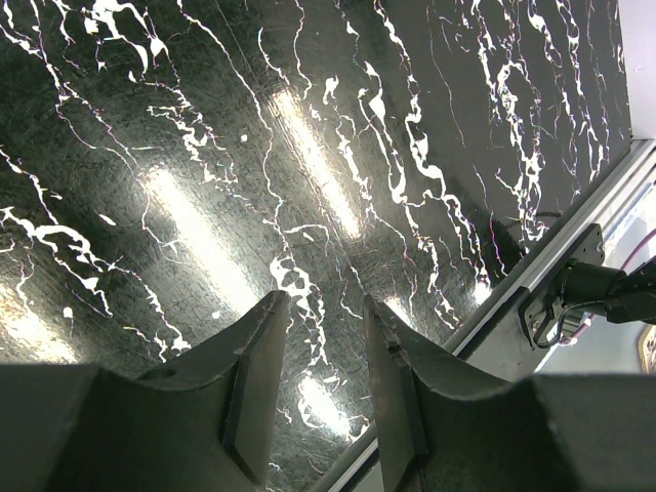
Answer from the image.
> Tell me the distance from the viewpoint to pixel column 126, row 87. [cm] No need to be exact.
23cm
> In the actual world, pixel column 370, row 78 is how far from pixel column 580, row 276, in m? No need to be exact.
0.38m
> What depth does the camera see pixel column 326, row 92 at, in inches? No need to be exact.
12in
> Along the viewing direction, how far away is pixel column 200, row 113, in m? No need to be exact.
0.26m
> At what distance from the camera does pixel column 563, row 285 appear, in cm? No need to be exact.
52cm
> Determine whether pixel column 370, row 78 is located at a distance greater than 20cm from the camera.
Yes
